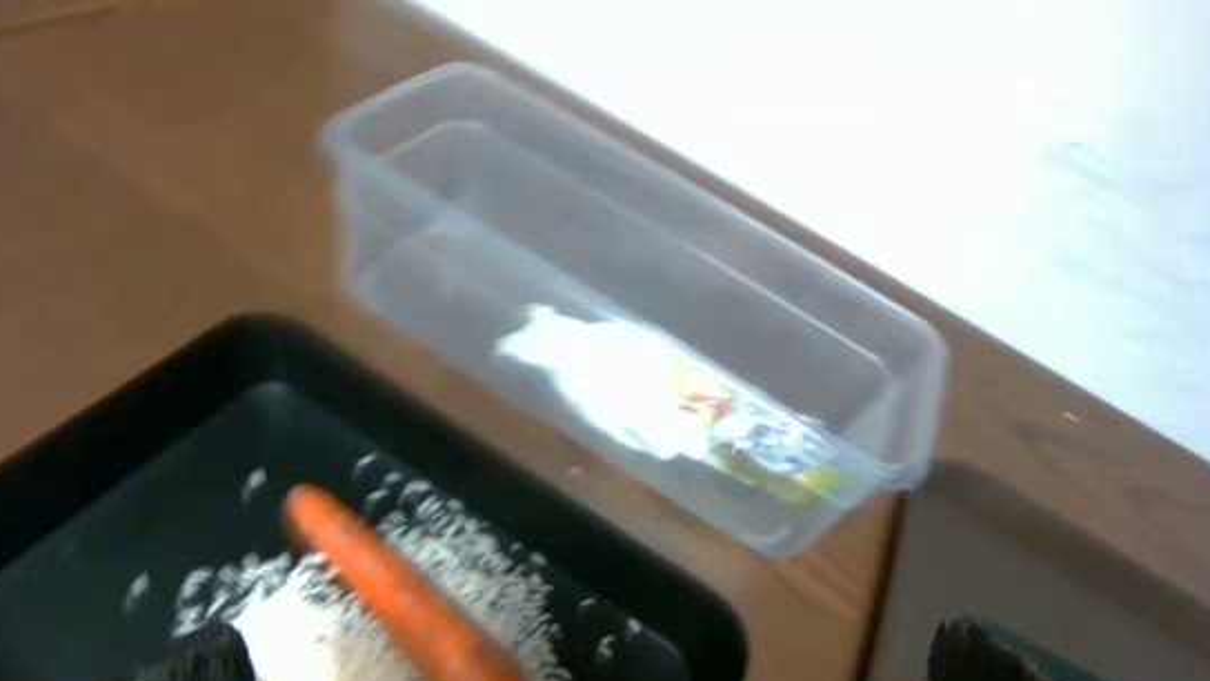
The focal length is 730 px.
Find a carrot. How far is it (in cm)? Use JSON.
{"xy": [472, 675], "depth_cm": 26.3}
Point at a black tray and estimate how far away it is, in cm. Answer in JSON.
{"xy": [112, 504], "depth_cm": 29.1}
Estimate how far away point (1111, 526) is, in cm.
48.1
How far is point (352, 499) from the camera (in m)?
0.323
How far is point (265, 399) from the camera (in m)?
0.343
